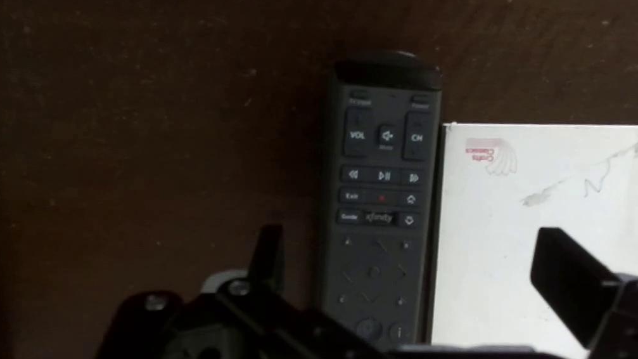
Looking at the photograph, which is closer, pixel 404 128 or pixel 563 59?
pixel 404 128

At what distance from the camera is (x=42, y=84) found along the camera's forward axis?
0.728 feet

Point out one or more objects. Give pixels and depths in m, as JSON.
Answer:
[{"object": "white paper sheet", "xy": [493, 235], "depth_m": 0.241}]

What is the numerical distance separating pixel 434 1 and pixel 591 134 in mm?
104

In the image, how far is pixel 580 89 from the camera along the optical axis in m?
0.234

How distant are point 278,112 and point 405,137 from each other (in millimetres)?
69

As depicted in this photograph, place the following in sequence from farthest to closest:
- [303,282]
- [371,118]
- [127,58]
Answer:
[303,282] → [127,58] → [371,118]

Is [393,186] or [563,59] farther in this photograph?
[563,59]

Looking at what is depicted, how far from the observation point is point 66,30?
0.711 feet

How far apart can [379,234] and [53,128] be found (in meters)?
0.165

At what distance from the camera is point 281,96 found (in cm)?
22.8

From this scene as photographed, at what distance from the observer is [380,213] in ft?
0.653

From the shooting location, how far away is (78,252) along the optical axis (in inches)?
9.49

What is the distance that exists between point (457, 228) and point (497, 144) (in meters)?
0.046

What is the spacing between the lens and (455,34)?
22.5 centimetres

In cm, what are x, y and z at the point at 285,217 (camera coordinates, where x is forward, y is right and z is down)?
(24.2, -1.7, 2.0)

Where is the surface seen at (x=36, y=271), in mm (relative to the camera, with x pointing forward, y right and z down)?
(242, -148, 48)

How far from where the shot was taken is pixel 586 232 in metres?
0.244
